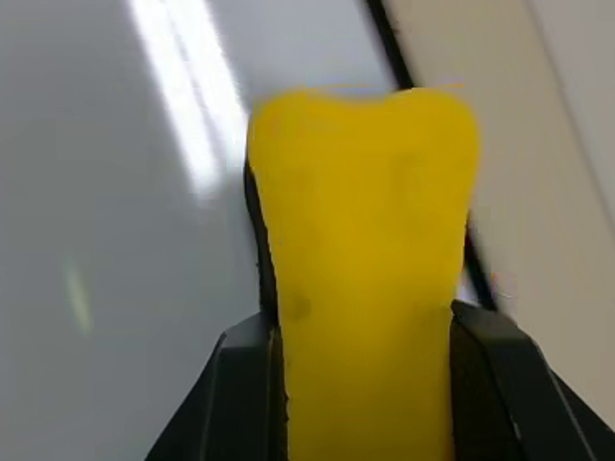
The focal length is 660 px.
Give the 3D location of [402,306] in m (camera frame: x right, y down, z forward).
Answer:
(0.013, 0.011, 0.091)

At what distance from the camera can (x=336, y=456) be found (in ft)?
0.279

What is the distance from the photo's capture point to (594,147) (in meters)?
0.120

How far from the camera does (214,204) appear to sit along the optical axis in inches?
4.26

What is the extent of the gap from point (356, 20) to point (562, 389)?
0.228 feet

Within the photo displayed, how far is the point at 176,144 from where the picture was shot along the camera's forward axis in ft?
0.355

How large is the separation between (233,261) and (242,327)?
21 mm

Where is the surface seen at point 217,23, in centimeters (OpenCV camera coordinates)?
(-1.5, -3.4, 11.0)

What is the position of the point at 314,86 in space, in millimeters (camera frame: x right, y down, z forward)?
(1, -24, 111)

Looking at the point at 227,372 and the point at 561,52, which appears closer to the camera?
the point at 227,372

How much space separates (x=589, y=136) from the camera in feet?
0.393

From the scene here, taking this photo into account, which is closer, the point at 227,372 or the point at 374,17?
the point at 227,372

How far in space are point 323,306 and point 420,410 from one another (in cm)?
1.9

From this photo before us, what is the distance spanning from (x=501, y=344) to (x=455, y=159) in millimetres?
31

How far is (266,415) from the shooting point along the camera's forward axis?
69 millimetres

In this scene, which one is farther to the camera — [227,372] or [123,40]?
[123,40]

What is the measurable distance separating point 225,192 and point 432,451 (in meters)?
0.052

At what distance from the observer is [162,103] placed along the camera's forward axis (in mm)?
108

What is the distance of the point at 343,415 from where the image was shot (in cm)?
8.7

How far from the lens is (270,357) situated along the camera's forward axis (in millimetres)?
79

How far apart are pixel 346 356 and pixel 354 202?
0.072 feet
